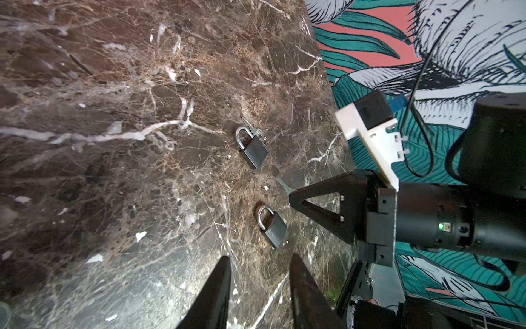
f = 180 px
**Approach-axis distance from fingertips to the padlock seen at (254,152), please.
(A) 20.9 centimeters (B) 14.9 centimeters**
(B)

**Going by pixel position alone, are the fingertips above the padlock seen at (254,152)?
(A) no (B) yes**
(A)

